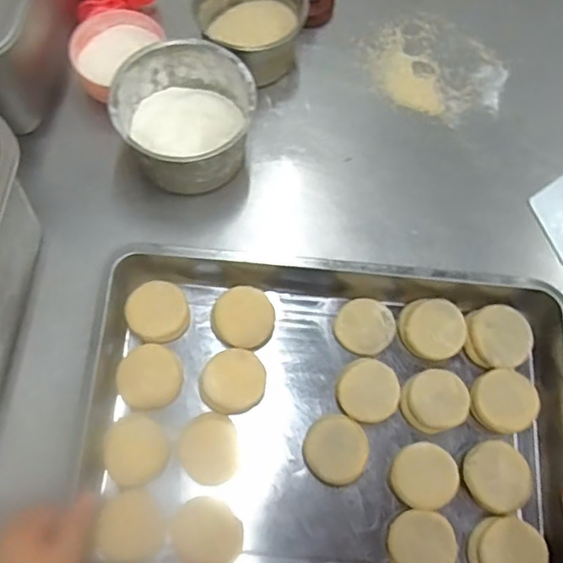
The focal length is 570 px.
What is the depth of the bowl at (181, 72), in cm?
64.8
